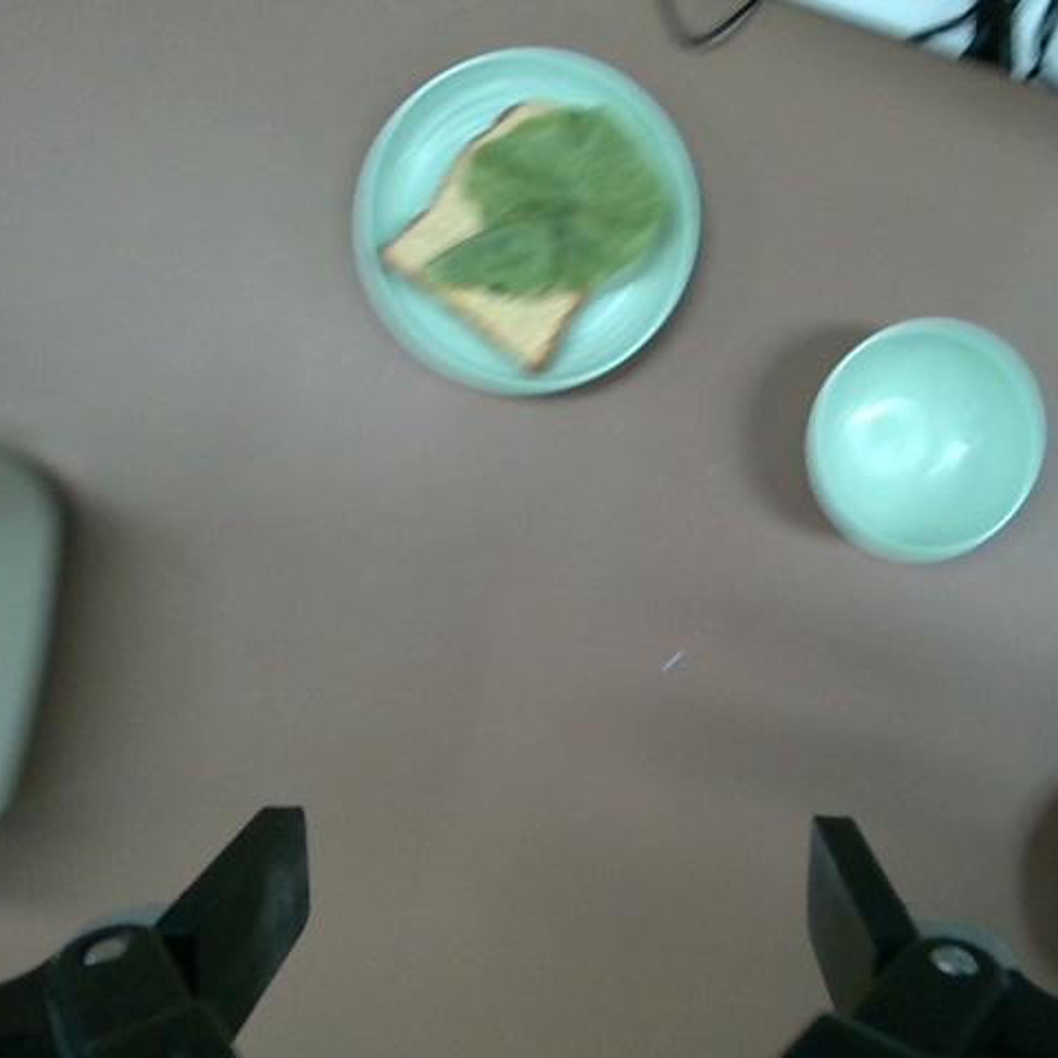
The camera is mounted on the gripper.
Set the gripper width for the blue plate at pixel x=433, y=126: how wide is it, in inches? From the image, the width of the blue plate at pixel x=433, y=126 is estimated at 8.3 inches.
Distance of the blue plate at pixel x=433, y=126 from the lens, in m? In camera coordinates, the blue plate at pixel x=433, y=126 has a depth of 0.510 metres.
